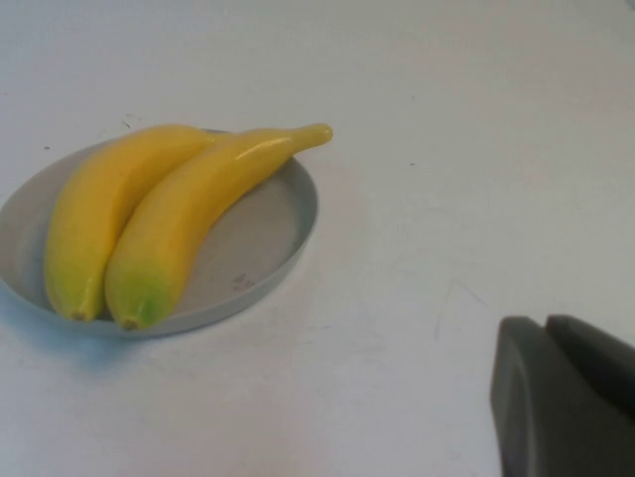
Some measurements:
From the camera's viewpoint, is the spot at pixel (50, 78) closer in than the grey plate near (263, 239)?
no
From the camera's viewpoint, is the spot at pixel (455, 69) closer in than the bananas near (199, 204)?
no
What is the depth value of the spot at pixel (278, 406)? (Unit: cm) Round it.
27 cm
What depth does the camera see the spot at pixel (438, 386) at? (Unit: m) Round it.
0.28 m
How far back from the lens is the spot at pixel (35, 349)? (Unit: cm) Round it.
29 cm
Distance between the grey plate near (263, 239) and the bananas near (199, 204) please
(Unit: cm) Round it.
4 cm
